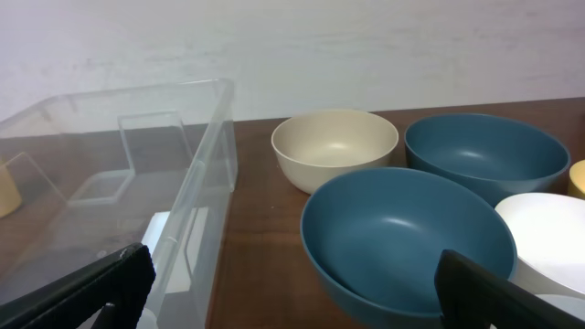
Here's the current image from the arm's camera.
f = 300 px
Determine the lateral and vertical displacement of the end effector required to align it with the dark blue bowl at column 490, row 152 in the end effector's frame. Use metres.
You'd move 0.275 metres right and 0.084 metres down.
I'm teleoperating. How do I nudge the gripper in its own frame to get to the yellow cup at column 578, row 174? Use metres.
Shift 0.315 metres right, 0.073 metres down and 0.219 metres forward.
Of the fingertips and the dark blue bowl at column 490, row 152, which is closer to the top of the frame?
The dark blue bowl at column 490, row 152 is nearer the top of the frame than the fingertips.
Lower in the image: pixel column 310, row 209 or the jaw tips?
The jaw tips are lower in the image.
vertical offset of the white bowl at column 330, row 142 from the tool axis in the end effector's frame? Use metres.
The gripper should go 0.095 metres down.
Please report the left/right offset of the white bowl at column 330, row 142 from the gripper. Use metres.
0.062 metres right, approximately.
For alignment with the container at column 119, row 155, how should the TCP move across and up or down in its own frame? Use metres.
The sideways and vertical offset from the gripper's axis to the container at column 119, row 155 is 0.261 metres left and 0.104 metres down.
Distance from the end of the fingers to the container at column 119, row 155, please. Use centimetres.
Estimated at 43.9 centimetres.
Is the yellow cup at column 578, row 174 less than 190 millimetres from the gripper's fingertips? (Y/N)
N
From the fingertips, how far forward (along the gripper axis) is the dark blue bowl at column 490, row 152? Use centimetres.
30.7 centimetres in the pointing direction.
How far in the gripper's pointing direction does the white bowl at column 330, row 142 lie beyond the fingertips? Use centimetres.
Roughly 37.5 centimetres.
